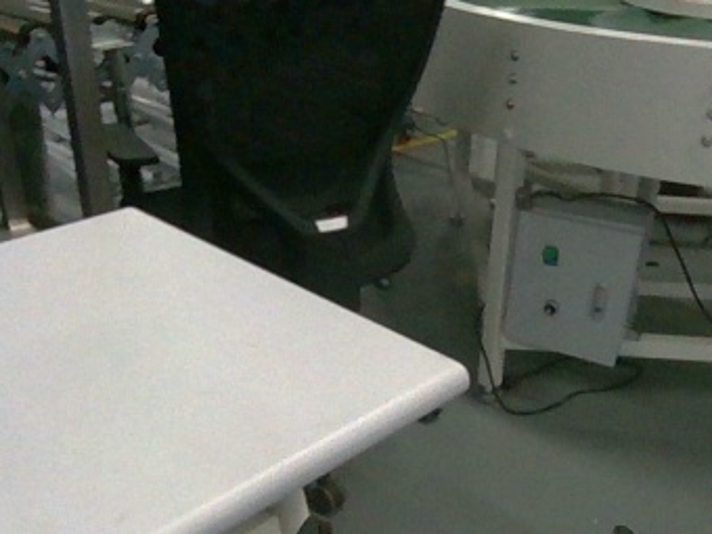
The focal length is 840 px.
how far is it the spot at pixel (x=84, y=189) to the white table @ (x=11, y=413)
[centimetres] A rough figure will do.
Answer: 76 cm
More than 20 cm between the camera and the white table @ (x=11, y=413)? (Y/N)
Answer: Y
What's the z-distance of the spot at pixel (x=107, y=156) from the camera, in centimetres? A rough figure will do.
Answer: 136 cm
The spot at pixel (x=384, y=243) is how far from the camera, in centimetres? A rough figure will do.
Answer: 158 cm
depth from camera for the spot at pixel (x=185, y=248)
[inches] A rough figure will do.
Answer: 34 in
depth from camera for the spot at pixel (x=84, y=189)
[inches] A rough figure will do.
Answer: 51 in
